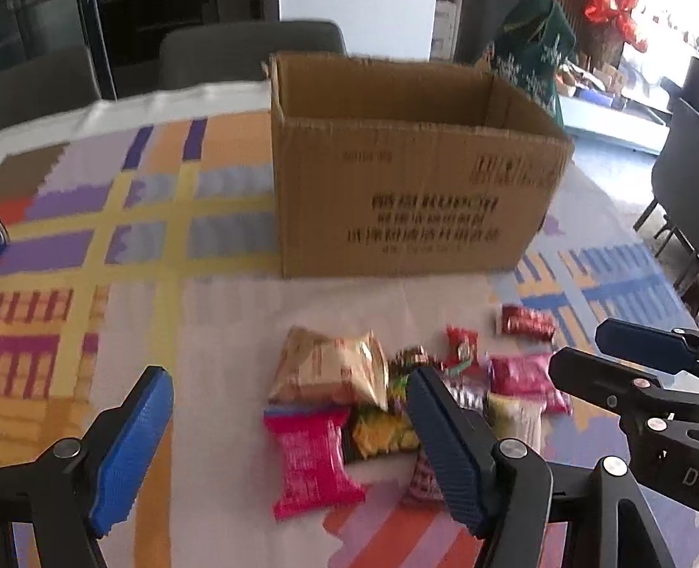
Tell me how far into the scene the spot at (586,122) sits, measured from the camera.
205.6 cm

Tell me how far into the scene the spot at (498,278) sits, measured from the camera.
35.9 cm

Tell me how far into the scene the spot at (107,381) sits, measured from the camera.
24.7 cm

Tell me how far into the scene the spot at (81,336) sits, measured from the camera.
26.7 cm

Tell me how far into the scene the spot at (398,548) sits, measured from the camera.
20.1 cm

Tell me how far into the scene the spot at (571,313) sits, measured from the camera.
33.9 cm

